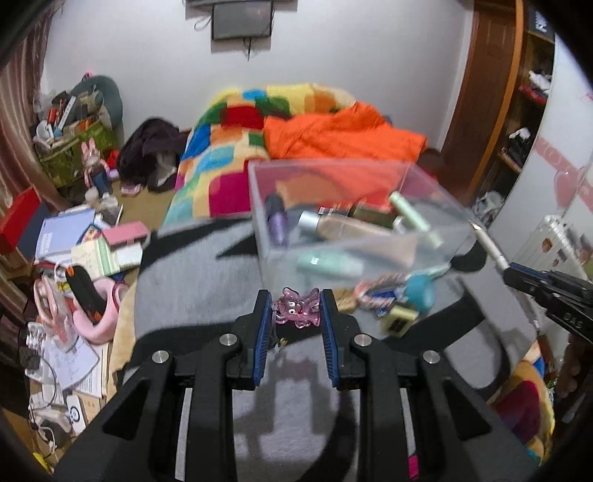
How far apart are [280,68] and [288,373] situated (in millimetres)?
1781

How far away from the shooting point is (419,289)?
197 mm

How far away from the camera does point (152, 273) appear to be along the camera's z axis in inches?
9.05

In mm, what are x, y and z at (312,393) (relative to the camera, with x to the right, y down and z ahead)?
(13, 122, 151)

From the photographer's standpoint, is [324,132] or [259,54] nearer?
[324,132]

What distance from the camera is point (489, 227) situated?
3.747 ft

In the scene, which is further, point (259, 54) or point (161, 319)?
point (259, 54)

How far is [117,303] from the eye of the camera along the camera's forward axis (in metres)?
0.383

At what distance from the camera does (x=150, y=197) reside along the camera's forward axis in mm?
749

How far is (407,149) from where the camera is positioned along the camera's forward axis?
0.561 metres

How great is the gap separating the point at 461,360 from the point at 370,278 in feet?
0.456

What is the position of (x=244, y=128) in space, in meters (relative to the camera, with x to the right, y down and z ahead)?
(-0.182, -0.389, 0.714)

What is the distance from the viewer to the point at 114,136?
1123 mm

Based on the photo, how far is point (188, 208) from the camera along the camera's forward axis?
1.487ft

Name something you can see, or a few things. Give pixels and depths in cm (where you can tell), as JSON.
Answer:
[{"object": "little pink charm", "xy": [297, 307], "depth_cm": 12.2}, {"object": "clear bin", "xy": [356, 207]}, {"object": "grey blanket", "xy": [193, 282], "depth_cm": 22.0}]

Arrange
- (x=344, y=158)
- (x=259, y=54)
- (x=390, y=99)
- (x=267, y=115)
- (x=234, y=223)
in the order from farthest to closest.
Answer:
1. (x=390, y=99)
2. (x=259, y=54)
3. (x=267, y=115)
4. (x=344, y=158)
5. (x=234, y=223)

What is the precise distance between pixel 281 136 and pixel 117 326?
64.9 centimetres

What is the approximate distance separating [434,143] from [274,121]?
90.04 inches
